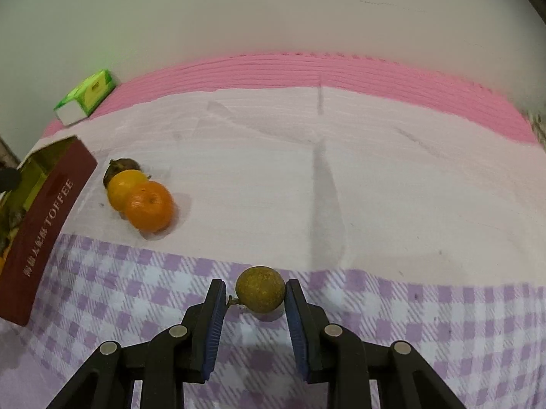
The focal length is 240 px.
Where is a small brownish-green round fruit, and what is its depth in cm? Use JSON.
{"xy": [260, 286], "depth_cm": 11.1}
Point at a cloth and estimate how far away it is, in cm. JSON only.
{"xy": [414, 220], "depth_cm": 14.5}
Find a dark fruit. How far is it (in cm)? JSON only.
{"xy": [124, 163], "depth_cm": 19.8}
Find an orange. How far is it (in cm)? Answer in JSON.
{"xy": [150, 206], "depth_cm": 15.6}
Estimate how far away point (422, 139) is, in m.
0.19
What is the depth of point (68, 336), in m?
0.14
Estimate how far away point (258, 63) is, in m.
0.32
